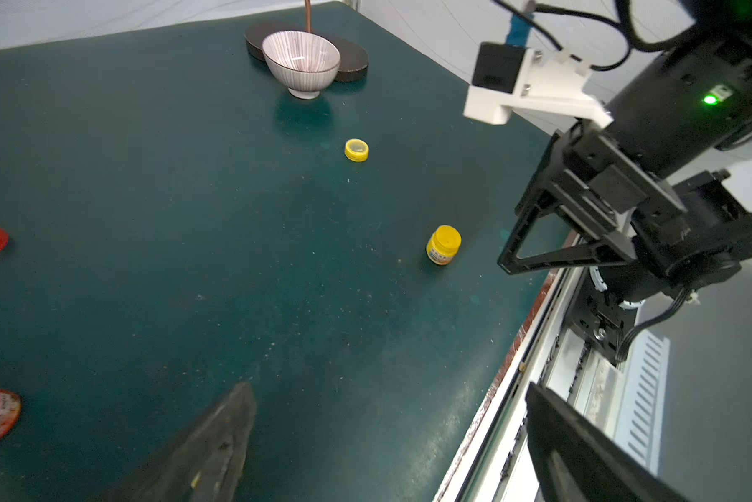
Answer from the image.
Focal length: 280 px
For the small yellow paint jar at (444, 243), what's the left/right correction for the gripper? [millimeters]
right 58
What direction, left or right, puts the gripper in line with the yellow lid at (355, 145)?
left
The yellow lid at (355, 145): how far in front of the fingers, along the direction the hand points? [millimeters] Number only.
351
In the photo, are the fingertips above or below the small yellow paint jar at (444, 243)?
below
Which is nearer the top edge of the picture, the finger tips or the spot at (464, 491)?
the finger tips
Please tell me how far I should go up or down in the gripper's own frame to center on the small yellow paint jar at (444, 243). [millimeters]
down 52
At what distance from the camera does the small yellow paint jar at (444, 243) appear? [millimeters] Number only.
310
